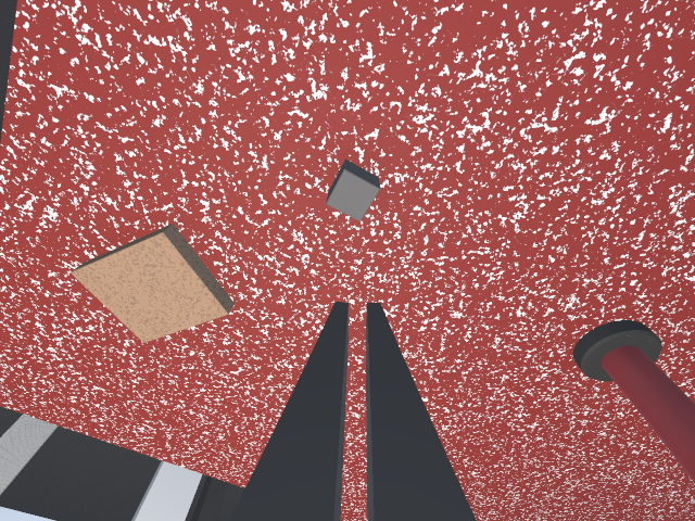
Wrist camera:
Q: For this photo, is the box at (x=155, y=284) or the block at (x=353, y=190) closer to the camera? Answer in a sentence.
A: Checking the box at (x=155, y=284) against the block at (x=353, y=190), the one with less depth is the block.
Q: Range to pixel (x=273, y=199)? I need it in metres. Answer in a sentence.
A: From where the picture was taken, pixel (x=273, y=199) is about 0.31 metres away.
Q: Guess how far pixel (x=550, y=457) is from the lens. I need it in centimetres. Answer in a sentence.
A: In camera coordinates, pixel (x=550, y=457) has a depth of 54 centimetres.
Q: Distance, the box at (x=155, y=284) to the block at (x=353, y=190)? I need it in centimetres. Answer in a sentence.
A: The block at (x=353, y=190) lies at a distance from the box at (x=155, y=284) of about 24 centimetres.
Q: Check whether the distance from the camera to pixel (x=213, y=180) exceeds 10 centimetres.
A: Yes.
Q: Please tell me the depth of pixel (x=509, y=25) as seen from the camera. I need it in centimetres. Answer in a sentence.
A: The camera sees pixel (x=509, y=25) at a depth of 24 centimetres.
